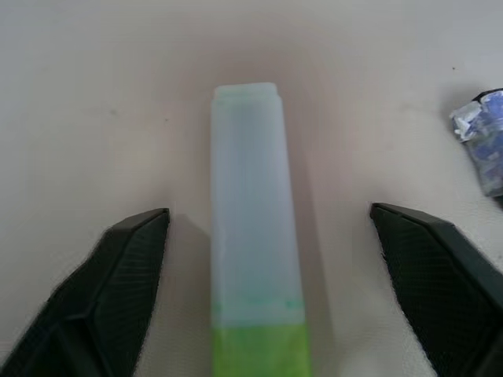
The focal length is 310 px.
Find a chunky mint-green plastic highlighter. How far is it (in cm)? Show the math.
Position in the image: (253, 228)
Edge pixels: (212, 232), (294, 229)
Size in pixels = √((294 − 212)² + (232 − 229)²) = 82 px
Physical size ≈ 2.2 cm
Depth = focal length × physical size ÷ size in pixels = 310 × 2.2 ÷ 82 = 8.3 cm
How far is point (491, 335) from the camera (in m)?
0.06
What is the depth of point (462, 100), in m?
0.12
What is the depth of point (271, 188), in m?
0.09
